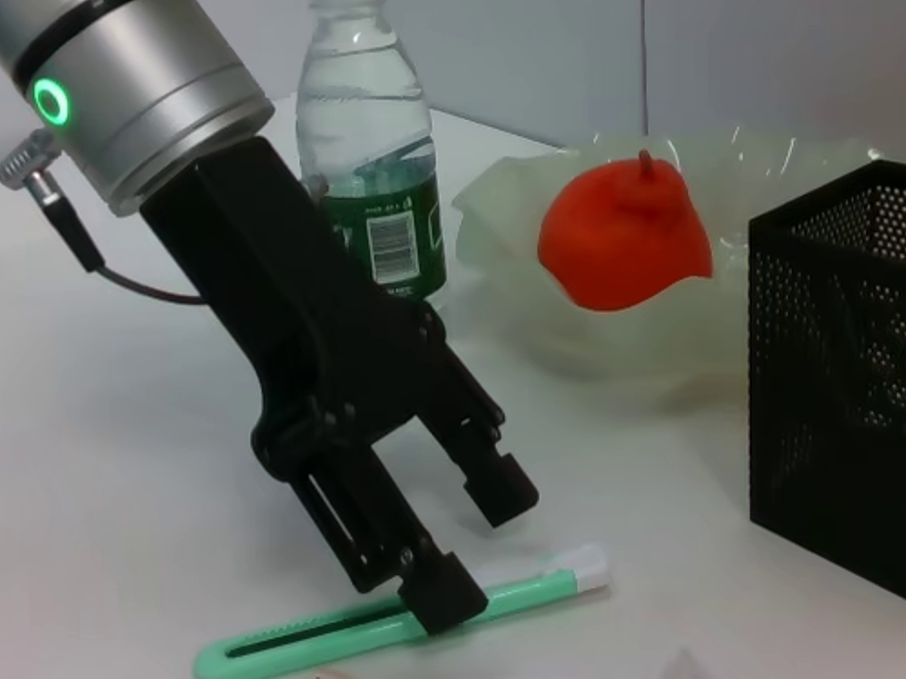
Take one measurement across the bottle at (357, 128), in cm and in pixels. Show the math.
Physical size ~ 5.9 cm
Endpoints: (296, 134), (432, 121)
Apparent size = sqrt((432 - 296)**2 + (134 - 121)**2) = 137 px
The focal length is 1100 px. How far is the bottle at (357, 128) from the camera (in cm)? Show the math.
Depth = focal length * physical size / apparent size = 1100 * 5.9 / 137 = 47.4 cm
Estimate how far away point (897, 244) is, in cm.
37.4
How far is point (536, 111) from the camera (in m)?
0.79
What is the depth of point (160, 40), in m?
0.30
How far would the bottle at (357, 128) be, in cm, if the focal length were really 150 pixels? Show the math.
Depth = focal length * physical size / apparent size = 150 * 5.9 / 137 = 6.5 cm
